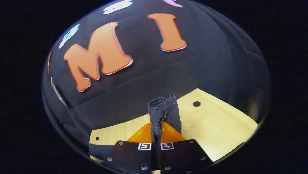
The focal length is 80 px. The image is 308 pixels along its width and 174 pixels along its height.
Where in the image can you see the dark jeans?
[164, 108]

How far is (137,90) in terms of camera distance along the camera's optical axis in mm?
436

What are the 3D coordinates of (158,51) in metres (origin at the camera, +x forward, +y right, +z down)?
(0.369, 0.022, -0.225)

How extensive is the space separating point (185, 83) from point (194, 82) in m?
0.09

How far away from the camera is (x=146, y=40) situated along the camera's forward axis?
321 mm

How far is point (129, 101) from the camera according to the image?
452 millimetres

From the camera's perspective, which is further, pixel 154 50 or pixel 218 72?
pixel 218 72

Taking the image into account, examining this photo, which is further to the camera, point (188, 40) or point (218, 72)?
point (218, 72)

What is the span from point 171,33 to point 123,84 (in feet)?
1.43

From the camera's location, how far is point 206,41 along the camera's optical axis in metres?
0.38

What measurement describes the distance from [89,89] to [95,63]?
7.37 inches

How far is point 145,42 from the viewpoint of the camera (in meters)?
0.33

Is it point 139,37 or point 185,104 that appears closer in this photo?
point 139,37

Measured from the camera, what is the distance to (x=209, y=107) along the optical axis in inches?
14.38

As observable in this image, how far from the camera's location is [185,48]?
1.285 ft

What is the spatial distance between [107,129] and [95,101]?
312 millimetres

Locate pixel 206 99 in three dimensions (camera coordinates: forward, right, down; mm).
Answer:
(437, 359, 81)

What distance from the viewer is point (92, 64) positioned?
0.974 feet
